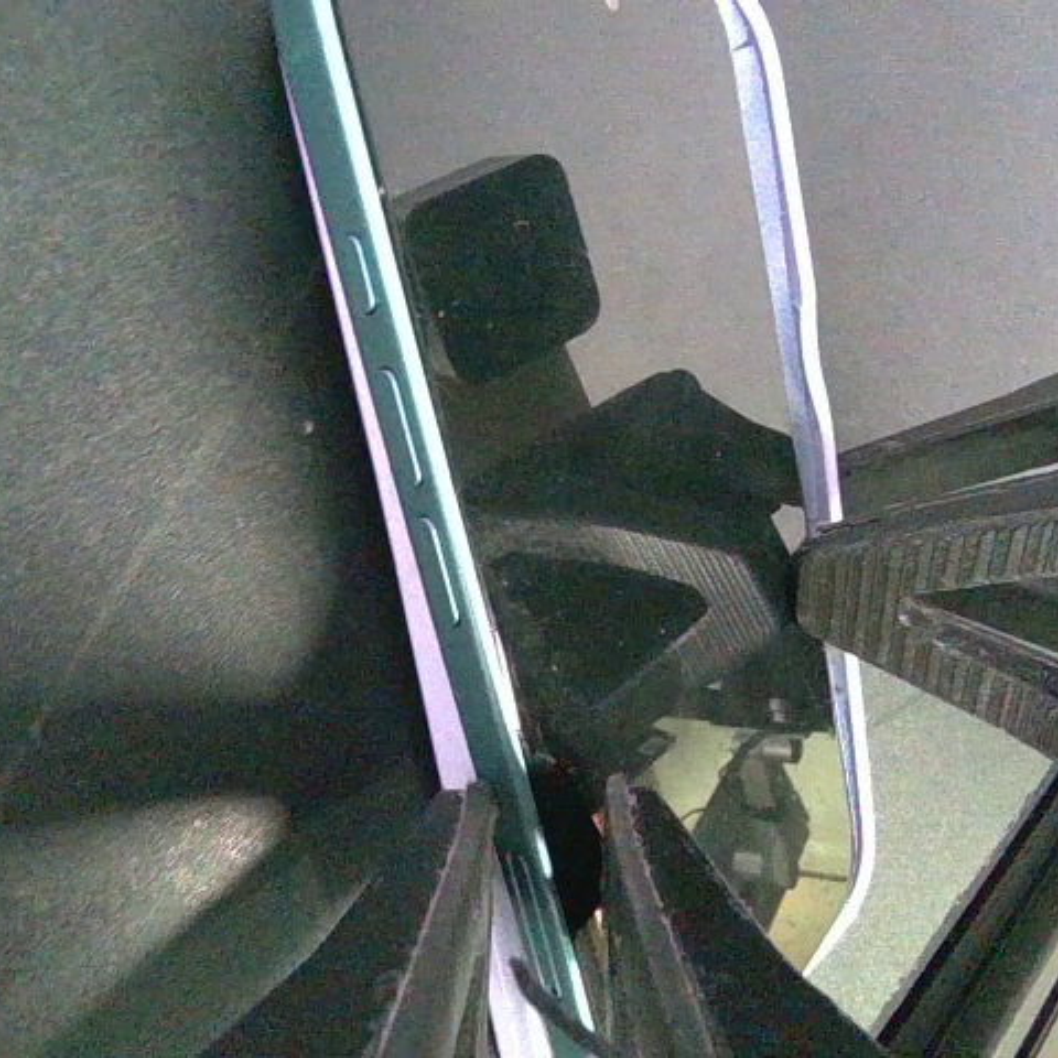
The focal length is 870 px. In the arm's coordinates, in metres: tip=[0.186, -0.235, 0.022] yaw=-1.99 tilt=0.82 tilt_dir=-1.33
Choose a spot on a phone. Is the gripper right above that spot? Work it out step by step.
Phone: at (554, 188)
Spot straight below the gripper: (546, 835)
Error right in the image ≈ 0.012 m
Error up in the image ≈ 0.080 m
Image right, in the arm's axes = (cos(yaw), sin(yaw)) = (cos(-1.99), sin(-1.99)) = (-0.407, -0.913)
Image up, in the arm's axes = (-sin(yaw), cos(yaw)) = (0.913, -0.407)
Move = error right · image right + error up · image up = 0.012 · (-0.407, -0.913) + 0.080 · (0.913, -0.407) = (0.068, -0.044) m
Goal = tip + move = (0.186, -0.235) + (0.068, -0.044) = (0.254, -0.279) m
Length of the move = √(0.068² + (-0.044)²) = 0.081 m
Lined up (within 0.02 m)? 0.081 ≥ 0.02, so no
